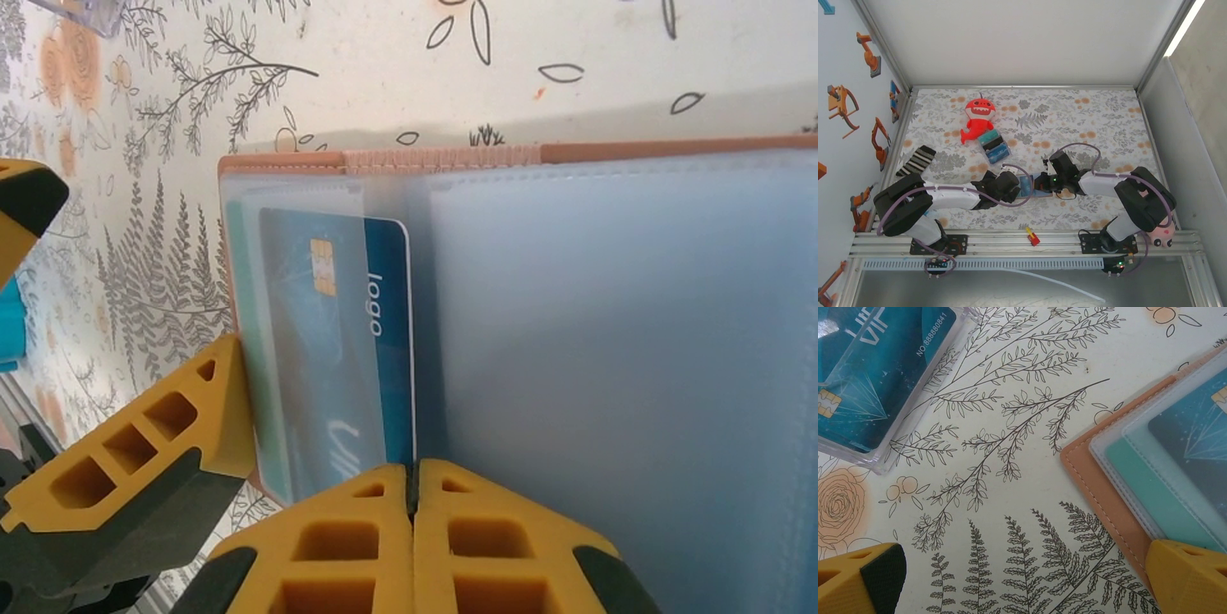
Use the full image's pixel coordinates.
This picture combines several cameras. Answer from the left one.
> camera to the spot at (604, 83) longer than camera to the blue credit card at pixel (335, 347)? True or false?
False.
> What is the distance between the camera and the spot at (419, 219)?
0.097 m.
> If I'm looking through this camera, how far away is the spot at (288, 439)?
0.133 m.
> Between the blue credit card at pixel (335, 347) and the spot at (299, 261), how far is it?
0.021 m.
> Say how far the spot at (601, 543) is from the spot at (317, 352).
0.072 m.
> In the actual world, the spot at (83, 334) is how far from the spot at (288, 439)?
0.209 m.
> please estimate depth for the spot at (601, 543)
0.064 m.
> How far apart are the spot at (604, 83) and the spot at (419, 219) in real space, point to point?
0.039 m.
